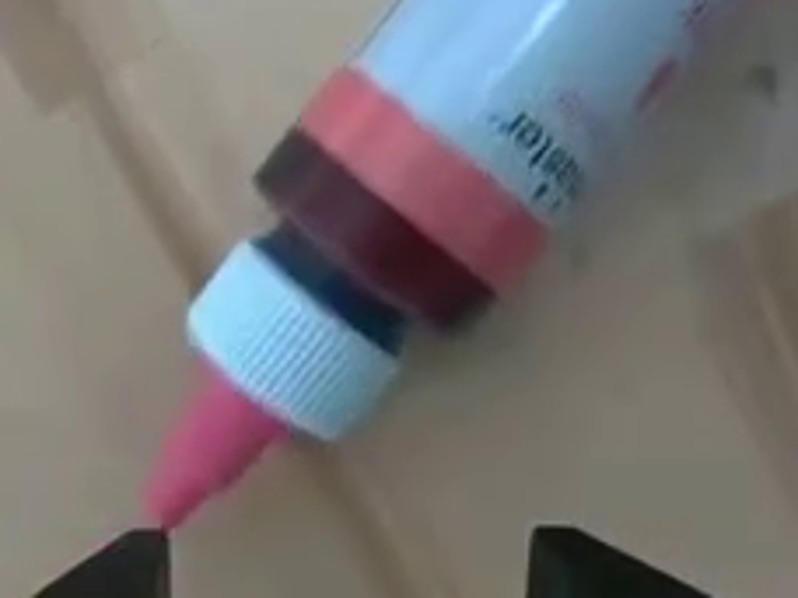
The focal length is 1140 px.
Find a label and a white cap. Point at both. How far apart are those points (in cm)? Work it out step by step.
Label: at (530, 47), depth ≈ 11.3 cm
White cap: at (309, 372), depth ≈ 12.1 cm
Offset in the image plane ≈ 3.9 cm
Depth offset = 12.1 - 11.3 = 0.8 cm
Straight-line distance = sqrt(offset in the image plane^2 + depth offset^2) = sqrt(3.9^2 + 0.8^2) = 4.0 cm
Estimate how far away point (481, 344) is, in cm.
14.8
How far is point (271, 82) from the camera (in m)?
0.150
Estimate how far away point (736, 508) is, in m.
0.146
